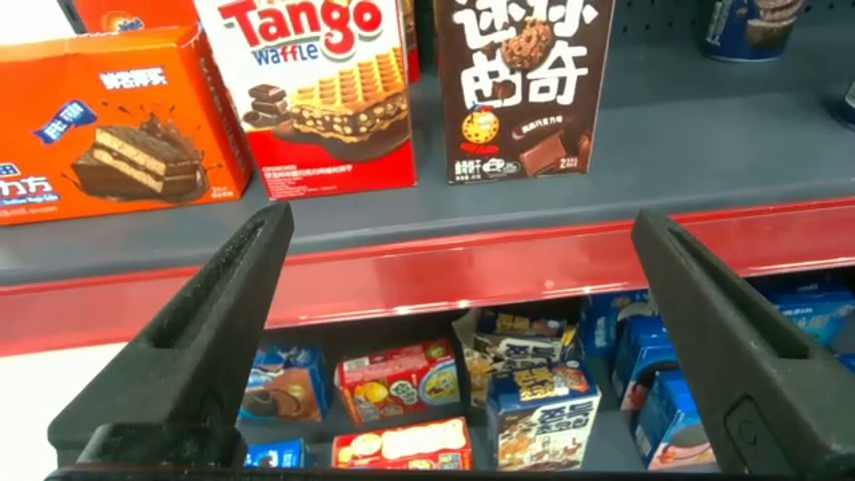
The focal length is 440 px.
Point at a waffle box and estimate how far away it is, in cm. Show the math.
Pixel: (314, 87)
Opposite edges: (234, 100), (408, 87)
Size in pixels = √((408 - 234)² + (100 - 87)²) = 174 px
Physical size ≈ 9.7 cm
Depth = focal length · physical size / size in pixels = 440 · 9.7 / 174 = 24.5 cm
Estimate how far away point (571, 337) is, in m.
0.52
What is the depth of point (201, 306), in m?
0.09
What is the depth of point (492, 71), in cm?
23.4
